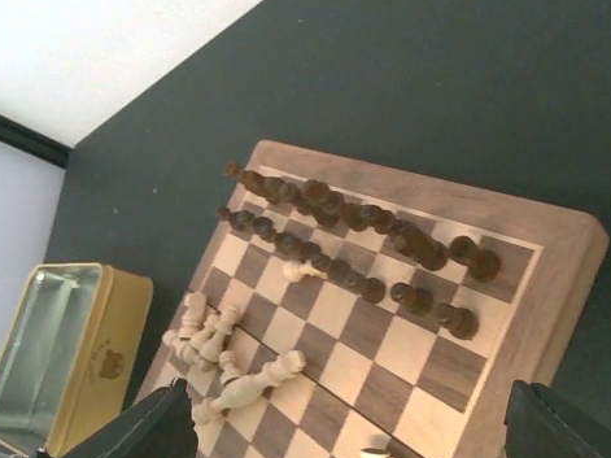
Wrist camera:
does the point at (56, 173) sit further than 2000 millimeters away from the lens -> no
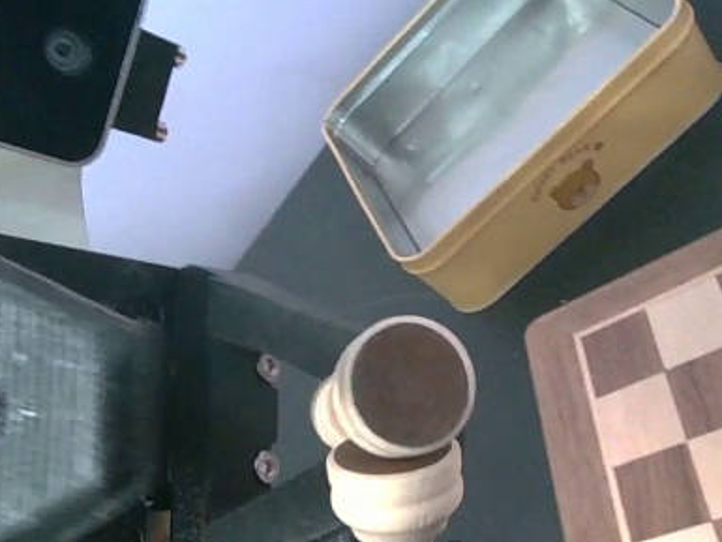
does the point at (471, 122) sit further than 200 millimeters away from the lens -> yes
